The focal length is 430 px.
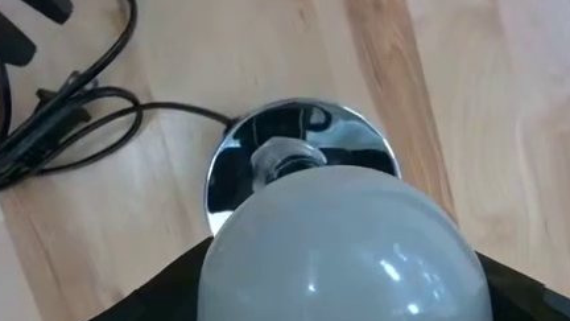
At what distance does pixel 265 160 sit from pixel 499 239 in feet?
0.45

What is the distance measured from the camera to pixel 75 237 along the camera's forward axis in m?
0.23

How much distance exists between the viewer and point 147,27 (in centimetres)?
22.0

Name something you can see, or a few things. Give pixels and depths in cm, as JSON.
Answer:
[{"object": "frosted-white lightbulb", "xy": [345, 296], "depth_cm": 6.9}]

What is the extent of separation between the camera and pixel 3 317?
0.748 feet

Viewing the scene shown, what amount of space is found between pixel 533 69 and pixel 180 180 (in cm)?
19.5

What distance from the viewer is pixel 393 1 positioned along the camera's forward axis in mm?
221

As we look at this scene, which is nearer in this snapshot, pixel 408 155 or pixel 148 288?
pixel 148 288

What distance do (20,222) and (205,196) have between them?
10.0 centimetres

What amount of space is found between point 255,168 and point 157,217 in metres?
0.06

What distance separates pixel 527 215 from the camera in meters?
0.23

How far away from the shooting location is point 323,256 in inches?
2.77

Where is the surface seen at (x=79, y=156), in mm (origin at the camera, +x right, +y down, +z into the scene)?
(-105, -2, 222)

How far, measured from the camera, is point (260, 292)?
0.07 meters

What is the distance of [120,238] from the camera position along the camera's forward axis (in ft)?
0.74

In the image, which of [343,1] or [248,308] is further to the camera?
[343,1]

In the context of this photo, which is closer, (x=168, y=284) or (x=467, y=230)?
(x=168, y=284)

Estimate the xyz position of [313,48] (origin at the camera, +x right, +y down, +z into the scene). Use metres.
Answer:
(0.015, -0.057, 0.222)
